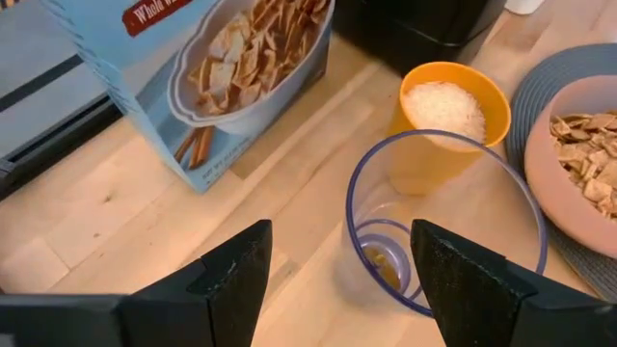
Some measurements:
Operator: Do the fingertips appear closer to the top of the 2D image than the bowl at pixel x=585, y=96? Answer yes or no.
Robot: No
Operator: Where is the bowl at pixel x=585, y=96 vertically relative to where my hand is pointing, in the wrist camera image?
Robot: Up: 2.7 cm
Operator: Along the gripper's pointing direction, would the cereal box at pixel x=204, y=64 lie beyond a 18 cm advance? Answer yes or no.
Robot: No
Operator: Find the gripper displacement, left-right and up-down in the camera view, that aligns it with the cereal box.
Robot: Left: 7.4 cm / up: 5.5 cm
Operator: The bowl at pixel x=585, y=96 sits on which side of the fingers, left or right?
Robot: Right
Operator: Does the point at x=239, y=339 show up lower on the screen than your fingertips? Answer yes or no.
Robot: Yes
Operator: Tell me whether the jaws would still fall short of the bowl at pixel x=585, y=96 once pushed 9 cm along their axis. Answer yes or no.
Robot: Yes
